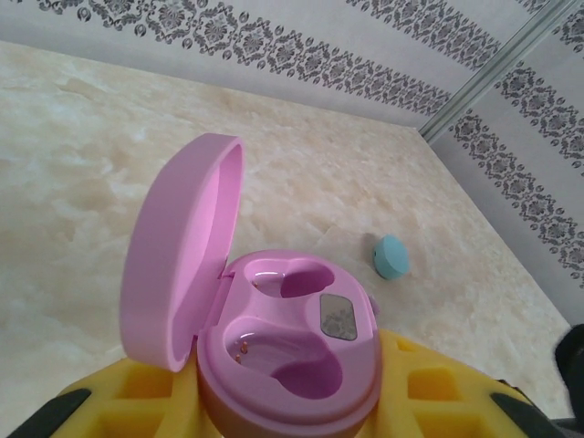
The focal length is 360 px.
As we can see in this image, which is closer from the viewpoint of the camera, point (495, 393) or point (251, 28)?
point (495, 393)

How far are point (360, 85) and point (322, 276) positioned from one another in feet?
2.140

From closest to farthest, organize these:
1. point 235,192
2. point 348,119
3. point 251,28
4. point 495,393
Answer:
1. point 495,393
2. point 235,192
3. point 251,28
4. point 348,119

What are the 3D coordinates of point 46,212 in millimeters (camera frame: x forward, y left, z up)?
(279, 189, 8)

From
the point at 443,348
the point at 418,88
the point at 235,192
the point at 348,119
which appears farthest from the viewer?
the point at 418,88

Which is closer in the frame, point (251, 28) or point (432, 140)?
point (251, 28)

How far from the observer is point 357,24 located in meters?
0.556

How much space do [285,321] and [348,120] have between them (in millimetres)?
659

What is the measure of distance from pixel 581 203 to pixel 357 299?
0.834 metres

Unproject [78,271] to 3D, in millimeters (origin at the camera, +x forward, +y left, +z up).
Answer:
(266, 154, -37)

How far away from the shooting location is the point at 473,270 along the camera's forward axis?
59.3cm

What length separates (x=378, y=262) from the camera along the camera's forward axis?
451 millimetres

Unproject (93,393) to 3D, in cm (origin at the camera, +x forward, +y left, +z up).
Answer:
(6.2, 3.4, -3.0)

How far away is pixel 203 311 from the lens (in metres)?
0.086

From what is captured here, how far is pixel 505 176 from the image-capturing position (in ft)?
2.627

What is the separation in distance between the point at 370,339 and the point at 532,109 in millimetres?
887

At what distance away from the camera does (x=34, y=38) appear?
0.383m

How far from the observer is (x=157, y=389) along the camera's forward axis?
0.070 m

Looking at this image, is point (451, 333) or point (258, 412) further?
point (451, 333)

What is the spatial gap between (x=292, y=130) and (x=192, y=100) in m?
0.159

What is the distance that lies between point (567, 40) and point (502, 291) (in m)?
0.524

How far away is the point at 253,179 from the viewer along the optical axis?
436 mm

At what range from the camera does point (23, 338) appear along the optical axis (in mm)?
224
